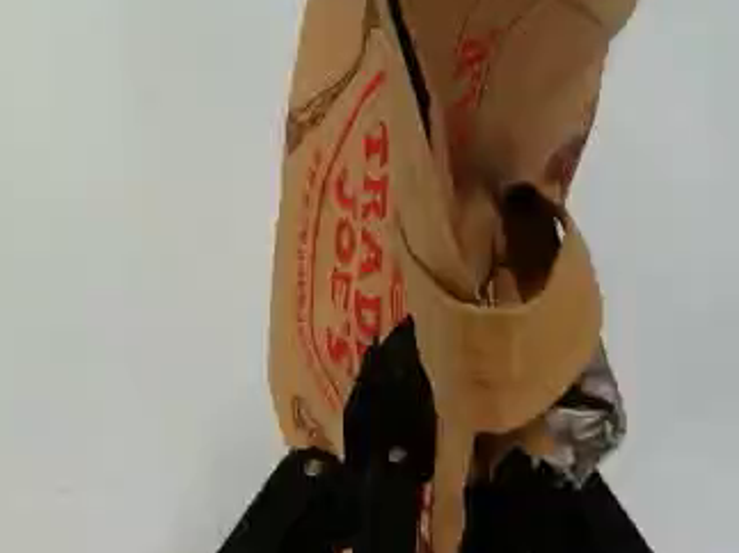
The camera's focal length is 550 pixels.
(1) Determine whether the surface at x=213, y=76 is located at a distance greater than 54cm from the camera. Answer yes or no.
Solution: Yes
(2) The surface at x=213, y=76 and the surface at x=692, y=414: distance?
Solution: Approximately 101.5cm
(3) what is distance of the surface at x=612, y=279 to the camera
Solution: Approximately 92.3cm
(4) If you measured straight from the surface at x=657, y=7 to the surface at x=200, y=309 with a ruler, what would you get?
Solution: Approximately 109.3cm
